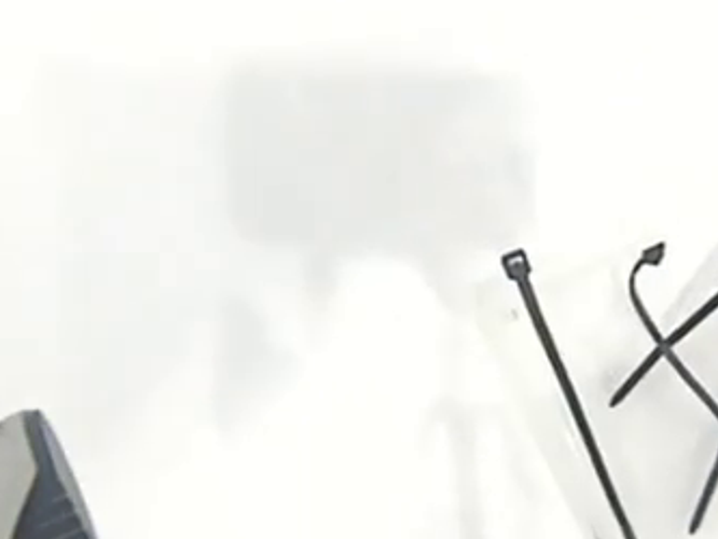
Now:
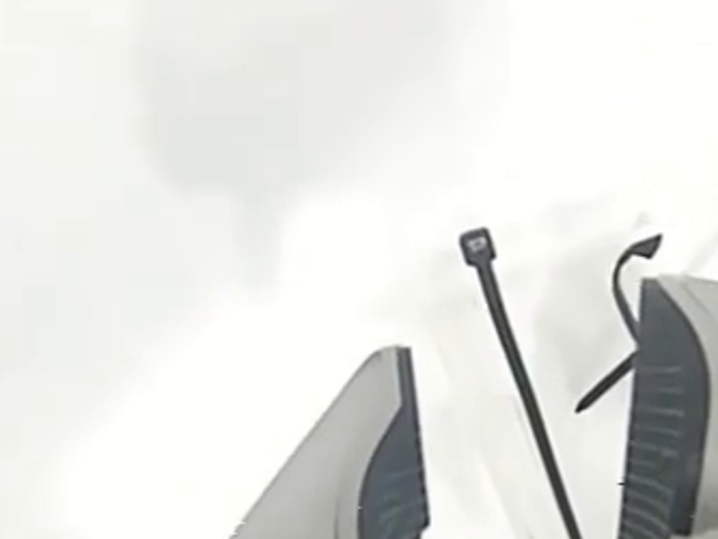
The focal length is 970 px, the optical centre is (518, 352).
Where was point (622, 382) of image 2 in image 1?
[647, 376]
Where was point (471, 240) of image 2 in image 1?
[510, 259]
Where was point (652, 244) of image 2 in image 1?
[657, 252]
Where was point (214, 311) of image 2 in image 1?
[300, 344]
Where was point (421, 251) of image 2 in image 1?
[465, 277]
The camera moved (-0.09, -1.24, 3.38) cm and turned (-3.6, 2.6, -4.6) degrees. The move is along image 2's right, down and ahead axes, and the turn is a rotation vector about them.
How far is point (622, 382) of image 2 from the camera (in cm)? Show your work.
Match in image 1: (647, 376)
Lens distortion: small
Corrected for the turn = (647, 376) rotated by (3.6, -2.6, 4.6) degrees = (603, 324)
Shift in y = 324 - 382 = -58 px
Pixels from centre = 324 - 352 = -28 px
Depth = (focal length * move down - pixels from centre * move ahead) / shift = (970 * (-1.24) - (-28) * 3.38) / (-58) = (-1202.8 - (-94.64)) / (-58) = -1108.16 / (-58) = 19.1 cm
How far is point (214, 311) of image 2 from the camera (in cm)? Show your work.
Match in image 1: (300, 344)
Lens distortion: small
Corrected for the turn = (300, 344) rotated by (3.6, -2.6, 4.6) degrees = (256, 263)
Shift in y = 263 - 311 = -48 px
Pixels from centre = 263 - 352 = -89 px
Depth = (focal length * move down - pixels from centre * move ahead) / shift = (970 * (-1.24) - (-89) * 3.38) / (-48) = (-1202.8 - (-300.82)) / (-48) = -901.98 / (-48) = 18.8 cm
